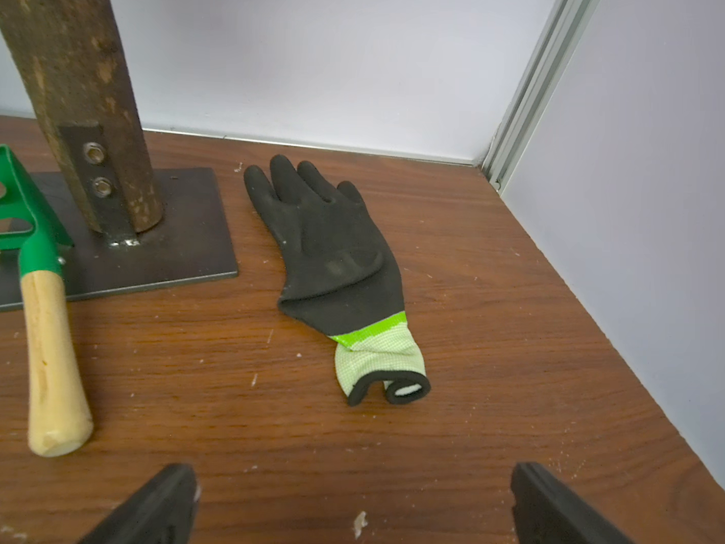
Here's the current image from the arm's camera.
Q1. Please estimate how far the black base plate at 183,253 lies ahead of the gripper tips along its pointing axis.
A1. approx. 18.3 centimeters

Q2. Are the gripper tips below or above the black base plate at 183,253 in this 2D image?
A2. below

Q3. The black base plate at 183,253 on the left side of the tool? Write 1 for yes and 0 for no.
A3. 1

